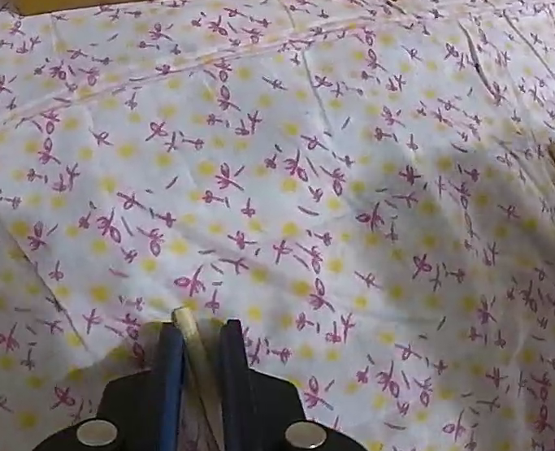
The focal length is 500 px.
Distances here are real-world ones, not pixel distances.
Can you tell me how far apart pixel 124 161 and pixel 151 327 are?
48 mm

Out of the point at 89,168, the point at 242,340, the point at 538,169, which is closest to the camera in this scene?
the point at 242,340

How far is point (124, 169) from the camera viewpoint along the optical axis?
137 mm

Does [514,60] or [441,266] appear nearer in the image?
[441,266]

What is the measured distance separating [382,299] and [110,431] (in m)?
0.084

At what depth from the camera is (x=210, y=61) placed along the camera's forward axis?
157 mm

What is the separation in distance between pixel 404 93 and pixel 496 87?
4.3 centimetres

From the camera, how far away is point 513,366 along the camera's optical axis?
0.135m

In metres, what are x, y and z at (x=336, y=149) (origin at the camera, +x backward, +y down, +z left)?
(-0.151, -0.023, -0.018)

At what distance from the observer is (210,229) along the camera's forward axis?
5.32 inches

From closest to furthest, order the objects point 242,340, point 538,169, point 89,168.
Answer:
point 242,340 < point 89,168 < point 538,169

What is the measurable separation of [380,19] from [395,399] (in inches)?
5.25

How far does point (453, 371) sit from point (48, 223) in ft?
0.395

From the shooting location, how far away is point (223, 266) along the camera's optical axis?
0.433ft

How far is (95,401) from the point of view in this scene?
0.114m

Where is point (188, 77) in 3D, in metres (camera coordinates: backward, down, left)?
(-0.153, -0.047, 0.028)

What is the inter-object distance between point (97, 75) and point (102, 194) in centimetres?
4.3

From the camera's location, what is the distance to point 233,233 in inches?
5.35

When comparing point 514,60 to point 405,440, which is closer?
point 405,440

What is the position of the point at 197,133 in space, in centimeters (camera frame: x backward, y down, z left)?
(-14.6, -2.7, 2.3)

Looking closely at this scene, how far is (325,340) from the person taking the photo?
0.425ft

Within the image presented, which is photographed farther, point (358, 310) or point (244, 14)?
point (244, 14)

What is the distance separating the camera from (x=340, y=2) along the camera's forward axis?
178 millimetres
